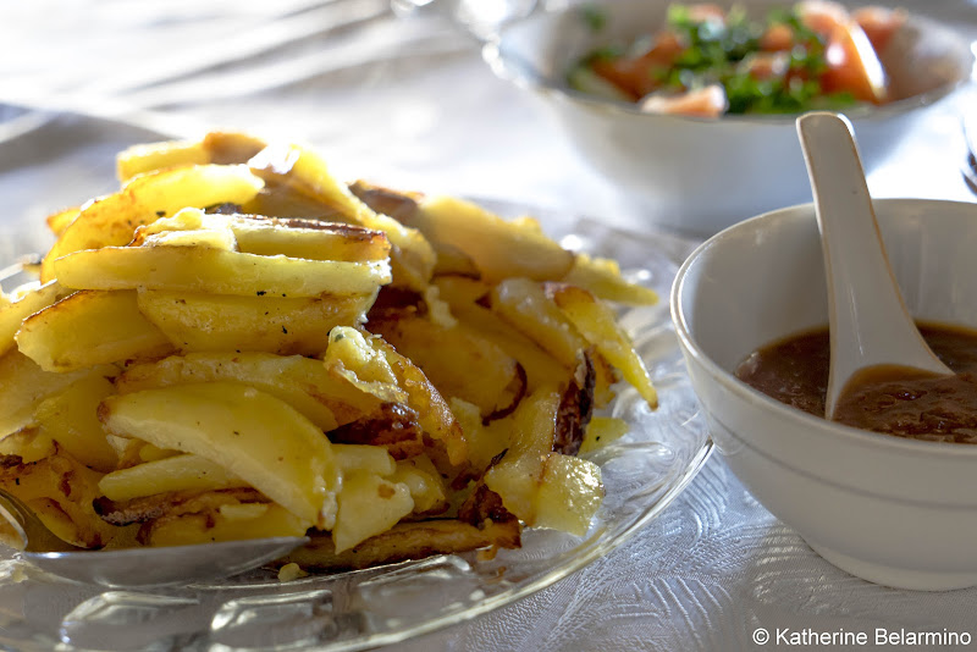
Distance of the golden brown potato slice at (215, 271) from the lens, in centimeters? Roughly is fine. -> 35 cm.
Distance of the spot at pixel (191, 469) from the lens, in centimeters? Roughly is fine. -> 34 cm.
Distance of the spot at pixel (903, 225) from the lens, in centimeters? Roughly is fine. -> 40 cm.
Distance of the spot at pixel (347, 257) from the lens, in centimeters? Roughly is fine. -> 36 cm.
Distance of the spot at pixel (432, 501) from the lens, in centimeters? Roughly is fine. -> 35 cm.
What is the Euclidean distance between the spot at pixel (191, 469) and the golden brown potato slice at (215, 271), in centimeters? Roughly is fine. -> 5 cm.
